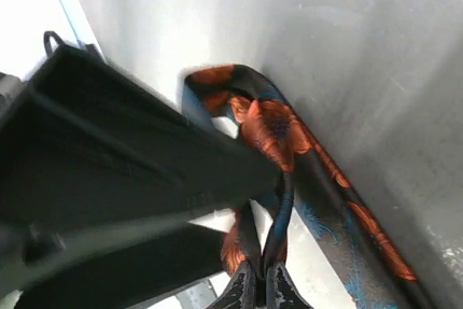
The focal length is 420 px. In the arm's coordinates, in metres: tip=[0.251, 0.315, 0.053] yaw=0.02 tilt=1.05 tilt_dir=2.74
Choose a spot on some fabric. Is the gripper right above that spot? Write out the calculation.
Fabric: pixel (235, 92)
Going straight down, the gripper lands at: (328, 244)
Gap right in the picture ≈ -0.063 m
Gap up in the picture ≈ 0.045 m
Picture right, in the arm's axes = (cos(yaw), sin(yaw)) = (cos(0.02), sin(0.02)) = (1.000, 0.020)
Picture up, in the arm's axes = (-sin(yaw), cos(yaw)) = (-0.020, 1.000)
Move = gap right × picture right + gap up × picture up = -0.063 × (1.000, 0.020) + 0.045 × (-0.020, 1.000) = (-0.064, 0.044) m
Goal = tip + move = (0.251, 0.315) + (-0.064, 0.044) = (0.187, 0.359) m
Distance to move = √((-0.064)² + 0.044²) = 0.078 m
Lined up (within 0.02 m)? 0.078 ≥ 0.02, so no
